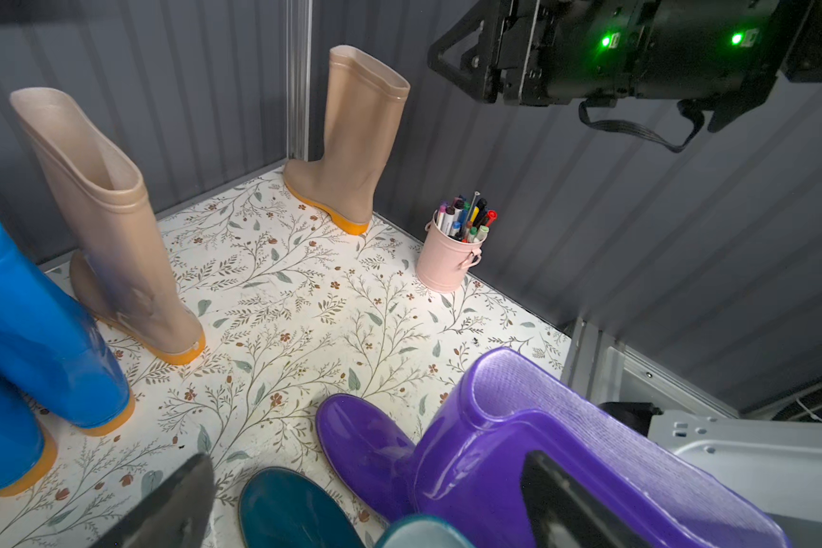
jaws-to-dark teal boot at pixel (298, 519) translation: 2.4 inches to the left, then 9.0 inches down, then 4.4 inches forward
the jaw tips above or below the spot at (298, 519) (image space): above
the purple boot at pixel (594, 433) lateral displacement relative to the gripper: 4.9 inches to the right
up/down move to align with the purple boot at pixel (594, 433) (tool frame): 2.3 inches down
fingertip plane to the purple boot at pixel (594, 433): 2.3 inches
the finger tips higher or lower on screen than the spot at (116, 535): higher
